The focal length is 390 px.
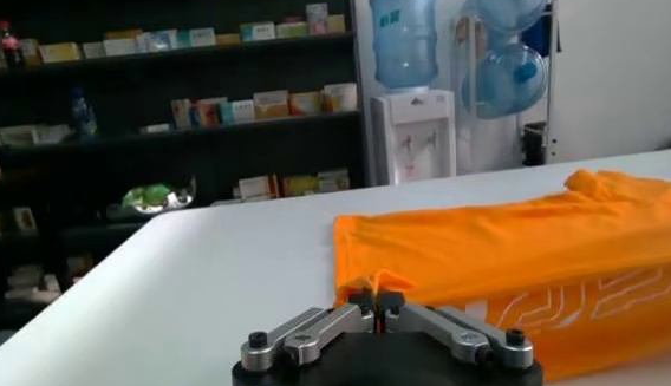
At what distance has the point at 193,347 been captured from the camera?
0.32m

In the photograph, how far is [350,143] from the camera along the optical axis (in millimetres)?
1940

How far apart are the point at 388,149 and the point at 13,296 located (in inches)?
77.15

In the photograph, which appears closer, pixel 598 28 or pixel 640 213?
pixel 640 213

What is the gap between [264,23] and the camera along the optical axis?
65.83 inches

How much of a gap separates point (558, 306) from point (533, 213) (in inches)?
9.76

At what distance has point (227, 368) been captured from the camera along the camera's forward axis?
0.941 ft

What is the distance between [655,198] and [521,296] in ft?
1.16

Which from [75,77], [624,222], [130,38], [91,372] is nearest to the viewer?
[91,372]

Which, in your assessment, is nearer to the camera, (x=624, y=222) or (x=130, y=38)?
(x=624, y=222)

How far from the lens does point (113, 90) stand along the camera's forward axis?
1.86 meters

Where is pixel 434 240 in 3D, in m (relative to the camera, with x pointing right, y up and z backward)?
(0.116, -0.055, -0.449)

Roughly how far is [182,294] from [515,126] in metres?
1.98

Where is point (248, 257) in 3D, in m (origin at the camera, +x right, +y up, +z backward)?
(-0.104, -0.078, -0.471)

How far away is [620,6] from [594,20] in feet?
0.45

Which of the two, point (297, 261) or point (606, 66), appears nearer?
point (297, 261)

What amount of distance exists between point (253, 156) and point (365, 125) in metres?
0.58

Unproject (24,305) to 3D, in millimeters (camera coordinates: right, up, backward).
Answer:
(-1467, -530, -1877)

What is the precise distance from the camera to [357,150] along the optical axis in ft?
6.38

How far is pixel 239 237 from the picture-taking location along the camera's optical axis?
1.756ft

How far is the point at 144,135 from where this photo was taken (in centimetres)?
168.8

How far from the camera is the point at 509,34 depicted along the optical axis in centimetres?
155.8

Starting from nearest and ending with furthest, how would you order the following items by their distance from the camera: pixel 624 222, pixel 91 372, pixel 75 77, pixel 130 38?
pixel 91 372, pixel 624 222, pixel 130 38, pixel 75 77
